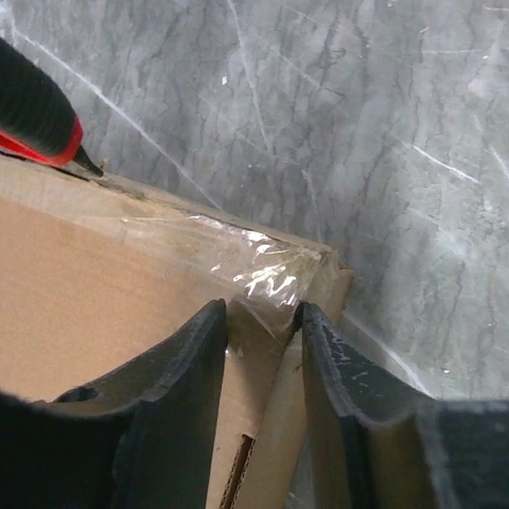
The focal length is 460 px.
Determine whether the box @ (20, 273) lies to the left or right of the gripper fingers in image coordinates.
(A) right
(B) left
(B)

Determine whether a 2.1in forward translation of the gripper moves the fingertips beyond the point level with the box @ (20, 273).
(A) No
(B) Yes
(B)

